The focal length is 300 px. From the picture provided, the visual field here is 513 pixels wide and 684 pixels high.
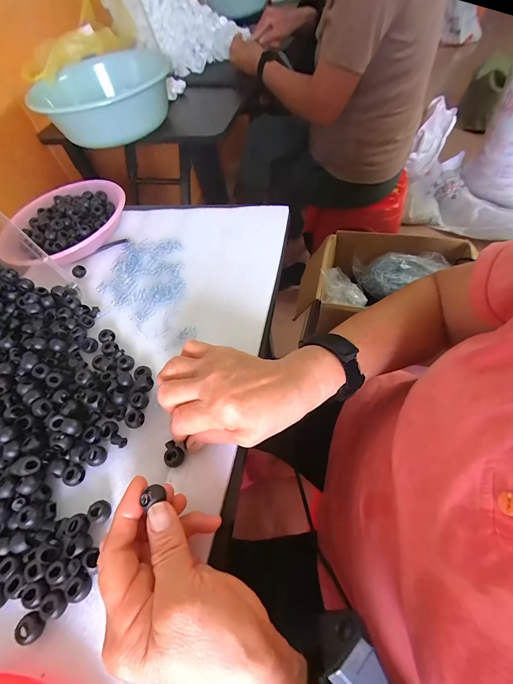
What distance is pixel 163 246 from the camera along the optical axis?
0.435m

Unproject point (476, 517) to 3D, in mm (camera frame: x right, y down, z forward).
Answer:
(133, 106, 184)

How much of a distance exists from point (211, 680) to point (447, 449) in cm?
19.4

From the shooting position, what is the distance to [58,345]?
343 mm

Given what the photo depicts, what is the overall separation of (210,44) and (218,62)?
42 millimetres

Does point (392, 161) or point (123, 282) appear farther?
point (392, 161)

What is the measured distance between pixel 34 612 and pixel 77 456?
110 mm

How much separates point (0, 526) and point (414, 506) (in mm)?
330

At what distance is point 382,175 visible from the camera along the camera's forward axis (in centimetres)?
87.0

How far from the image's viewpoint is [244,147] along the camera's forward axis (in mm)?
1012

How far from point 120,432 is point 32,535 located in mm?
99

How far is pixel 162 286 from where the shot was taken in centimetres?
39.3

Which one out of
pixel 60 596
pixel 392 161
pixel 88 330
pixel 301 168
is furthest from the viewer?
pixel 301 168

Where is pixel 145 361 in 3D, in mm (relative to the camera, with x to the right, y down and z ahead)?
(-124, 22, 341)

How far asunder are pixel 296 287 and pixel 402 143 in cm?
63.7

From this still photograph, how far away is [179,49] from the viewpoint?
785 millimetres

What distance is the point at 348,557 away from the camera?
29.7cm

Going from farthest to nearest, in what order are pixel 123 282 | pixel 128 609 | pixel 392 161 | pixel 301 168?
1. pixel 301 168
2. pixel 392 161
3. pixel 123 282
4. pixel 128 609

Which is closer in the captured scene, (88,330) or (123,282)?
(88,330)

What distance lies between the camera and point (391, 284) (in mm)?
635

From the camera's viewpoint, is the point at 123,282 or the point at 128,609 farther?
the point at 123,282

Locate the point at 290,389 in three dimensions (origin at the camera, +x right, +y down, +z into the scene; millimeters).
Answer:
(28, 40, 255)

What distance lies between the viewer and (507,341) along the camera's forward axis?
210 mm
